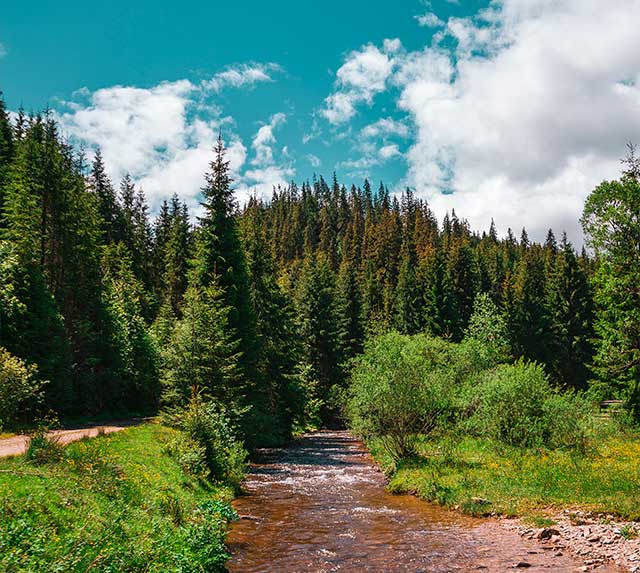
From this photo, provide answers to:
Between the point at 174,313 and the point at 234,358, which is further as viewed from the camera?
the point at 174,313

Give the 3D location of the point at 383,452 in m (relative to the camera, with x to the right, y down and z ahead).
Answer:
(4.09, 10.68, 31.42)

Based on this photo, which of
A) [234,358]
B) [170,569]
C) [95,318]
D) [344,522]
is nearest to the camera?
[170,569]

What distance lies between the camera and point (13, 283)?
3166cm

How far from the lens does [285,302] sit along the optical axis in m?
44.8

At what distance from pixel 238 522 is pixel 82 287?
30.3m

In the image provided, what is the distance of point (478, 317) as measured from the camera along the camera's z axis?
60.5 metres

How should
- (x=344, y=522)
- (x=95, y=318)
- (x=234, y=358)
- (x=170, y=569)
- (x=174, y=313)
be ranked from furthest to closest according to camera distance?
(x=174, y=313) → (x=95, y=318) → (x=234, y=358) → (x=344, y=522) → (x=170, y=569)

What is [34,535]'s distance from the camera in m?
9.23

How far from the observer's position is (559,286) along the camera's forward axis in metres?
68.5

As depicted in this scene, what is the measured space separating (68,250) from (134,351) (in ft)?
35.4

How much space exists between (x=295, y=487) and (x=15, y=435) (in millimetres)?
13231

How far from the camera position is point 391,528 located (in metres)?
17.6

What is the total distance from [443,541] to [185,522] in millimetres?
8304

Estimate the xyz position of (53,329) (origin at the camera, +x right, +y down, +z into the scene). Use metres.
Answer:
(-18.39, 2.97, 33.69)

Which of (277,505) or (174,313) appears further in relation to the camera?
(174,313)

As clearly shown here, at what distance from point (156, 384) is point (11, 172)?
2297 cm

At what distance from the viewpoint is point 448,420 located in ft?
107

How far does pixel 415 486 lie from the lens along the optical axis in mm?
23078

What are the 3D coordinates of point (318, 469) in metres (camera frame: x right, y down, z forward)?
(-0.09, 11.06, 29.52)

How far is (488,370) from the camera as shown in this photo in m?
36.5

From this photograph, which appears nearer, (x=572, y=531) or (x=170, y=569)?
(x=170, y=569)

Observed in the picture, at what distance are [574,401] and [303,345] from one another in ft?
89.5
